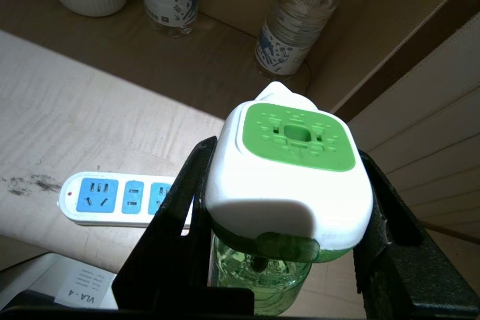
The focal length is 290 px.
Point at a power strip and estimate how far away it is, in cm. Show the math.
Pixel: (105, 198)
Edge pixels: (114, 225), (116, 173)
Span in the image = sqrt((116 - 114)^2 + (225 - 173)^2) = 52 px
Actual span: about 5.3 cm
Depth = focal length * actual span / span in the image = 290 * 5.3 / 52 = 29.6 cm
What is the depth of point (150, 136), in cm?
33.9
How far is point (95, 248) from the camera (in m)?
0.29
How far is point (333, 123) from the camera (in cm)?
10.2
